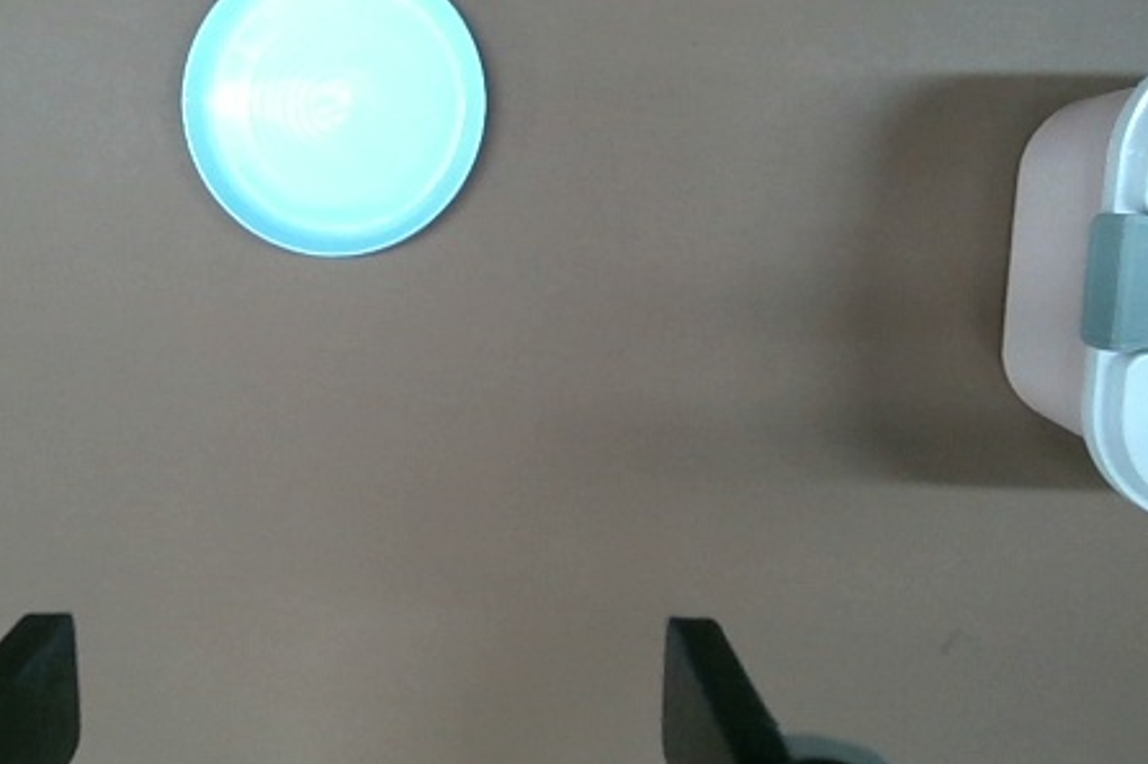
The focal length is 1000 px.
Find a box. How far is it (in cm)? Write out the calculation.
Location: (1146, 286)
Endpoints: (1126, 93), (1126, 495)
Apparent size = 495 - 93 = 402 px
Real size: about 19.3 cm
Distance from the camera = focal length * real size / apparent size = 1000 * 19.3 / 402 = 48.0 cm
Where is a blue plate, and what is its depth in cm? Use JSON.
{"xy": [335, 99], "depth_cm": 61.6}
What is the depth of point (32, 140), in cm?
63.6
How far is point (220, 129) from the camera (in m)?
0.619
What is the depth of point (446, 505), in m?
0.653
